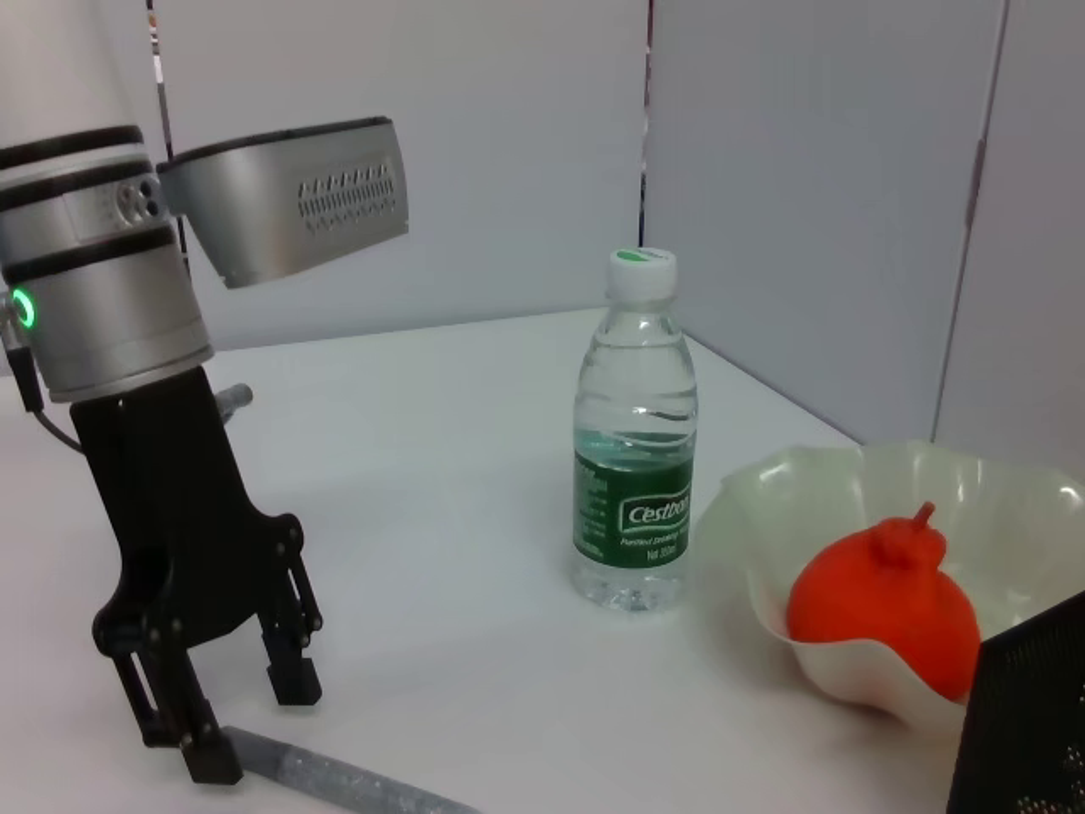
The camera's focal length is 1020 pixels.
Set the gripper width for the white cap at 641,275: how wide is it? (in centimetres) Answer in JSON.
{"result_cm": 3.0}
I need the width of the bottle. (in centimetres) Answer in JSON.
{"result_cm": 5.6}
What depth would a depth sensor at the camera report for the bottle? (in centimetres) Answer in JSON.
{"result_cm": 47.5}
